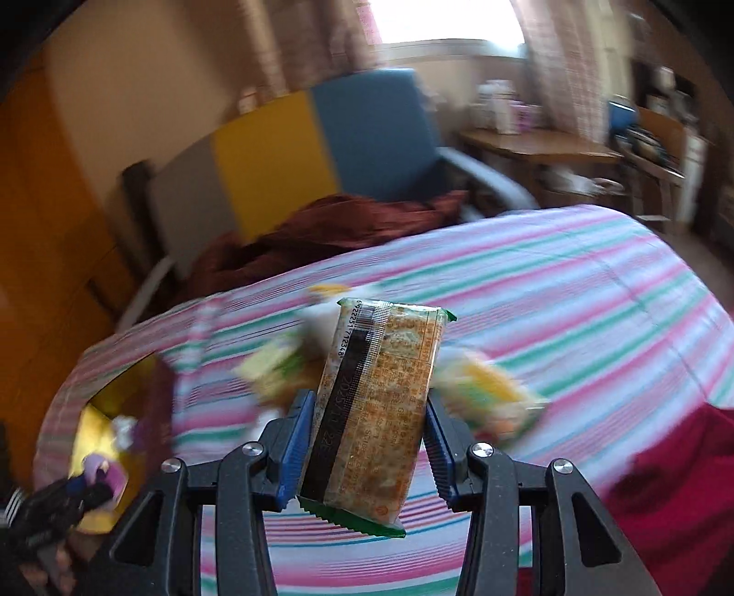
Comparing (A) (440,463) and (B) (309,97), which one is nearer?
(A) (440,463)

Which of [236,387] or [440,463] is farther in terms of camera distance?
[236,387]

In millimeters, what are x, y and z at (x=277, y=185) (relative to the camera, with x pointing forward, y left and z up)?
(851, 300, 461)

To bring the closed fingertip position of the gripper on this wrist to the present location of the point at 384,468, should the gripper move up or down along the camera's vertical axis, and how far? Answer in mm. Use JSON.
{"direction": "down", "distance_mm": 19}

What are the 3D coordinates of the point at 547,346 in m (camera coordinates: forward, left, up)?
(0.261, -0.197, -0.028)

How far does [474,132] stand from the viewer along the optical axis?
929mm

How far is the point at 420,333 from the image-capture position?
12.0 centimetres

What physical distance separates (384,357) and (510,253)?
35.6cm

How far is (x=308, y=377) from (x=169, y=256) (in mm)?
1075

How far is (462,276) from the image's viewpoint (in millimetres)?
371

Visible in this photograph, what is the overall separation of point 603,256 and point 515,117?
2.923 ft

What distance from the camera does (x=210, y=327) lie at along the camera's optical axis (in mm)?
453

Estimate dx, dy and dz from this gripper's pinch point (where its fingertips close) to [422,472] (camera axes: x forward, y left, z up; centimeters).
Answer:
(8.3, -4.8, -9.2)

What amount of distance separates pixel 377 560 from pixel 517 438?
0.157 metres

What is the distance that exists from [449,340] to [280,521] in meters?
0.257

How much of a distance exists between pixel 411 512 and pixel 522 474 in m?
0.164

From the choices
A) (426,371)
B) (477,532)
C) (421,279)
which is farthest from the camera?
(421,279)

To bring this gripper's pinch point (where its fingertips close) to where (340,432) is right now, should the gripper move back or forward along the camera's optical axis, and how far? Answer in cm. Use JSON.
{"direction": "back", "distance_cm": 2.6}

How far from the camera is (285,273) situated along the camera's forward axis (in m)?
0.492

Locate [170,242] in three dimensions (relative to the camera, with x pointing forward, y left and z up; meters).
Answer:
(0.932, 0.803, 0.325)

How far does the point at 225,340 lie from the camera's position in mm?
405

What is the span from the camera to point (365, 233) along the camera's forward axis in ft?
1.845

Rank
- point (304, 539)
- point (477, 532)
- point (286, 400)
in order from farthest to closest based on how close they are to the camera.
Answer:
1. point (286, 400)
2. point (304, 539)
3. point (477, 532)

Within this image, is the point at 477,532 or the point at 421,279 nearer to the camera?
the point at 477,532

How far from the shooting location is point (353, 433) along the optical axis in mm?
103

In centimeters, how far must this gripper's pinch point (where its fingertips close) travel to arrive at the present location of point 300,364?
17.6

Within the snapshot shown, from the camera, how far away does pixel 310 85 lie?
77.7 cm
